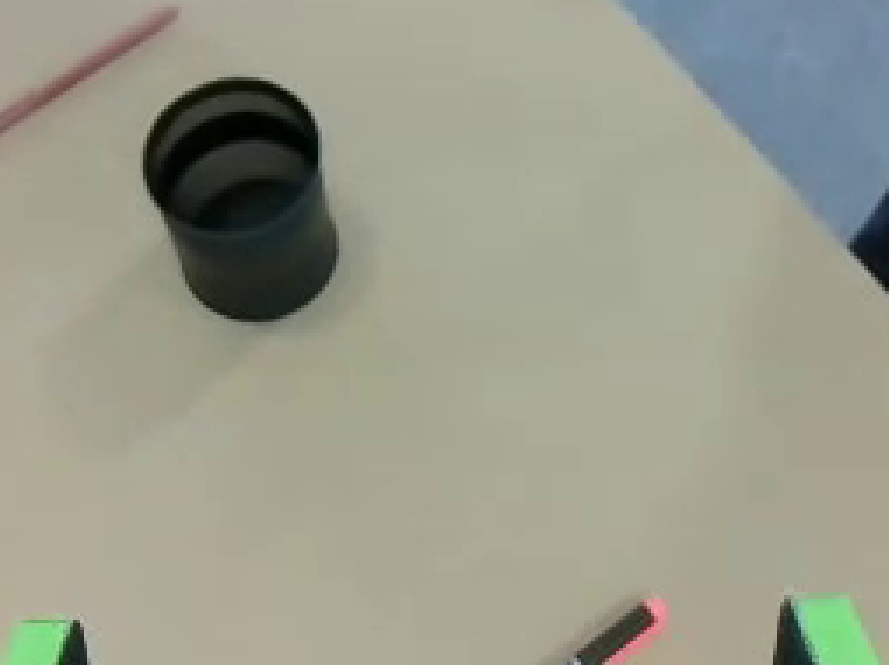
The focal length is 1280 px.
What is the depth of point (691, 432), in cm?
60.9
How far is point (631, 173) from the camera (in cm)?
66.9
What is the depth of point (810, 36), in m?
1.834
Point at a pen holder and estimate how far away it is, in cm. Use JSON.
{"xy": [229, 159], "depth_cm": 61.2}
